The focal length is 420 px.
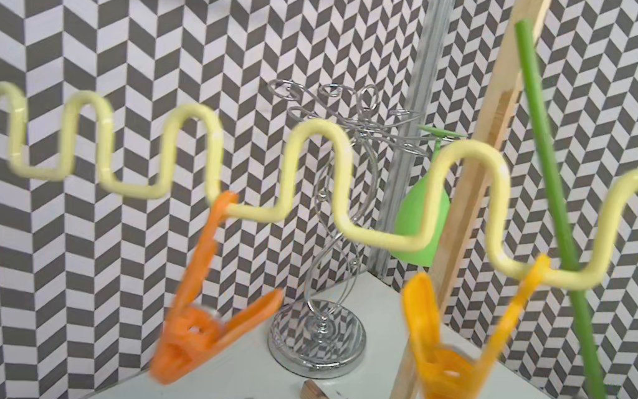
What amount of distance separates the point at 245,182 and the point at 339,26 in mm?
238

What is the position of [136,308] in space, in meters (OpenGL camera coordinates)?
(-0.205, -0.117, -0.533)

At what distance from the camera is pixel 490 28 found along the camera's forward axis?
2.095ft

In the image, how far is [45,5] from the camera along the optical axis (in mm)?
366

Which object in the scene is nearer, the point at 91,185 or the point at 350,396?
the point at 91,185

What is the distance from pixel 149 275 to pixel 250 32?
0.944ft

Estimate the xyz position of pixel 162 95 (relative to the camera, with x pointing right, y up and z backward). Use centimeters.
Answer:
(-15.5, 10.0, -45.4)

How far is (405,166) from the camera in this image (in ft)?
2.545

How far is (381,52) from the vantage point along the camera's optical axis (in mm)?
648

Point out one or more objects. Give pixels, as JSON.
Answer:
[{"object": "wire stand", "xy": [319, 332]}]

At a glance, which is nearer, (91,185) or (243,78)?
(91,185)

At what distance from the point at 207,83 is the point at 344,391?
39.4cm

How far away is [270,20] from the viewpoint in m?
0.496

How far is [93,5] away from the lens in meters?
0.384

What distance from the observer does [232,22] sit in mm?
468

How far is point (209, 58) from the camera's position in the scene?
0.470 meters

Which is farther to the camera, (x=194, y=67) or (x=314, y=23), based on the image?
(x=314, y=23)

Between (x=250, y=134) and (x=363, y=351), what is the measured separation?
0.325 m
